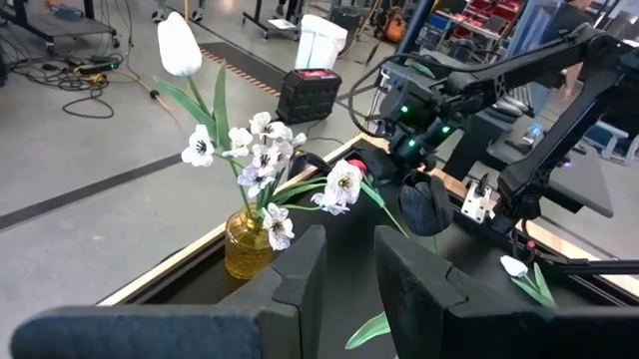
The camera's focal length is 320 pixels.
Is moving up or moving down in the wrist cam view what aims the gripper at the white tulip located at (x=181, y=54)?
Up
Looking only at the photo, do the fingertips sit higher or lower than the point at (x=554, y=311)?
Higher
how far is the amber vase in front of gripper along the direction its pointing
~26.5 cm
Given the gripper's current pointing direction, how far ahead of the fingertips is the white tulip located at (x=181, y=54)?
~19.4 cm
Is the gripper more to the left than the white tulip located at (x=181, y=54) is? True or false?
False
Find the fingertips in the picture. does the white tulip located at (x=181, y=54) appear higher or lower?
Higher
